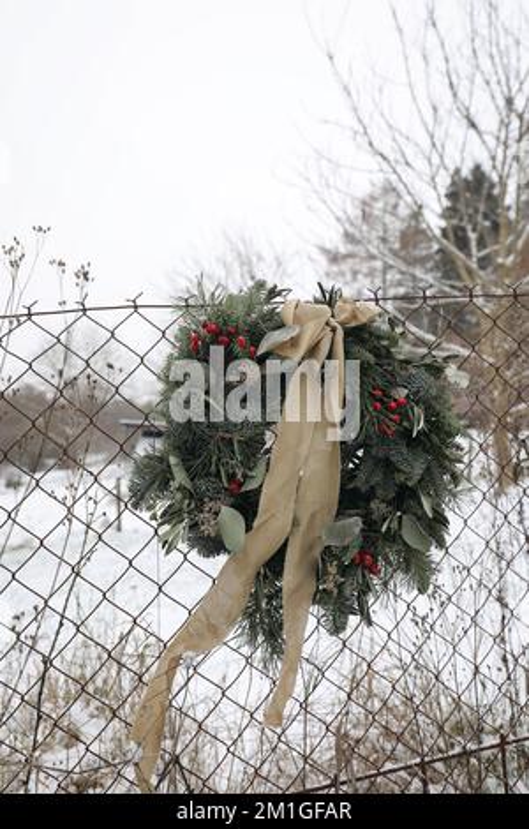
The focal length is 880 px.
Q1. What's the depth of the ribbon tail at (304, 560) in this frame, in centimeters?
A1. roughly 120.2 centimetres

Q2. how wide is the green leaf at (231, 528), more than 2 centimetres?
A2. yes

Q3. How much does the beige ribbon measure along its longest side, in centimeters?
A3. roughly 71.8 centimetres

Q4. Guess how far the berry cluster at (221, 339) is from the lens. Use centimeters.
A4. roughly 117.8 centimetres

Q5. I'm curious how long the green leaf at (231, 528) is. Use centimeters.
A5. roughly 5.9 centimetres

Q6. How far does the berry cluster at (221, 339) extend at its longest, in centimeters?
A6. roughly 8.8 centimetres

